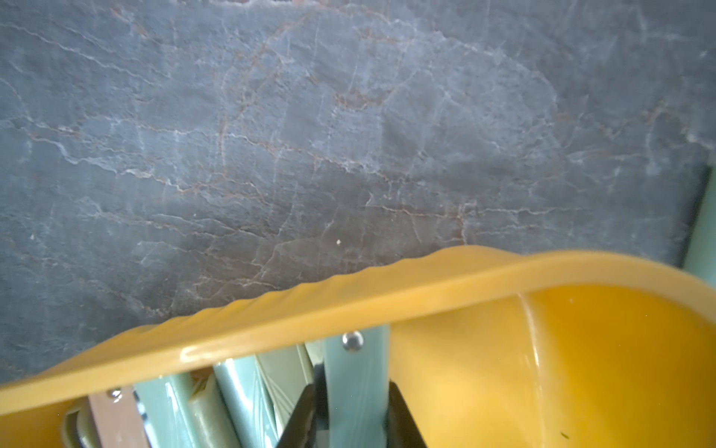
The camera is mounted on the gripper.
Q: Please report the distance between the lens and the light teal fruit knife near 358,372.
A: Maybe 7.6cm.
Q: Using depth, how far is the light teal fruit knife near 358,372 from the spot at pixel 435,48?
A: Straight line: 12.1cm.
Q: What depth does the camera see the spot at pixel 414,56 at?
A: 10.8cm or so.
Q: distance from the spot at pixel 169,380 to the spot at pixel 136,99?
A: About 11.7cm, straight-line.
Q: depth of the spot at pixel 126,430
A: Approximately 11.0cm.
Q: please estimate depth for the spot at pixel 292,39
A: I'd say 10.9cm.
